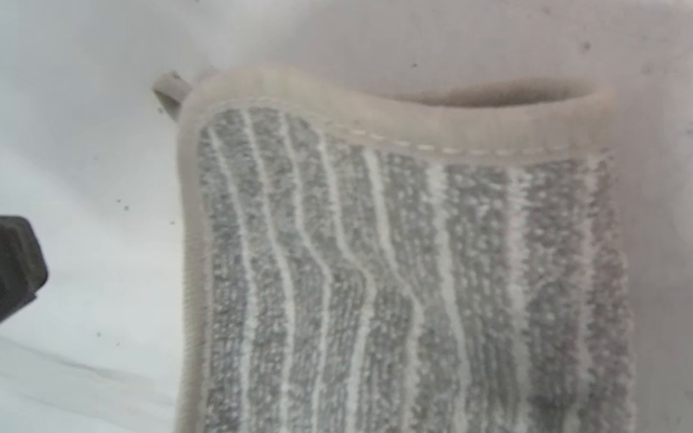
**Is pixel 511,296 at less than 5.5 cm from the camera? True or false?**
false

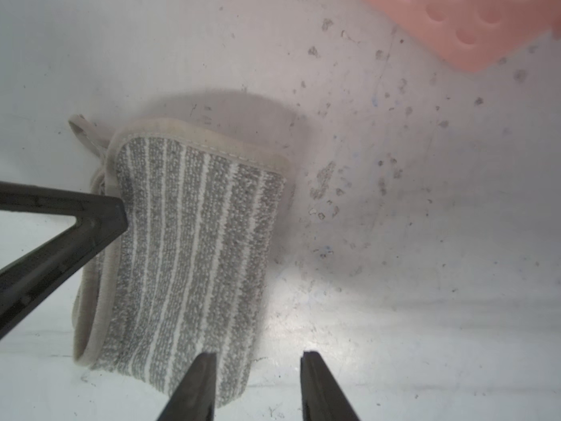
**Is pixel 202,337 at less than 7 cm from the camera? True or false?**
false

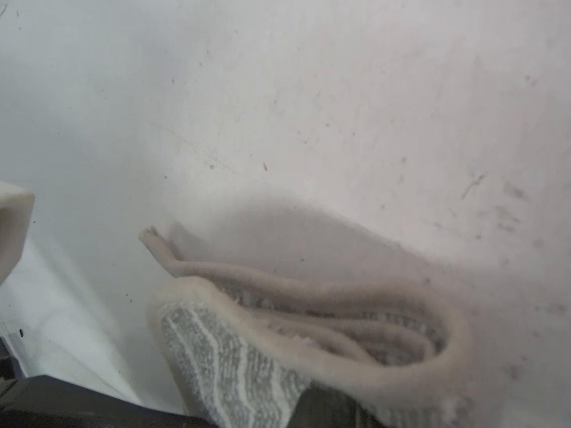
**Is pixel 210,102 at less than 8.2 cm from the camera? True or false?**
false

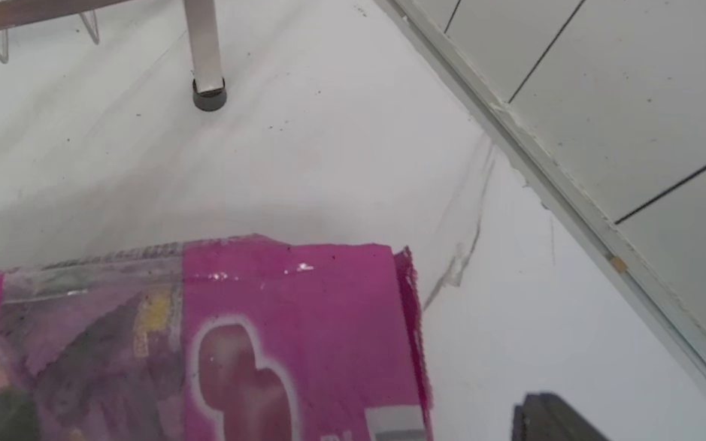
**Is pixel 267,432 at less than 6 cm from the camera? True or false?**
false

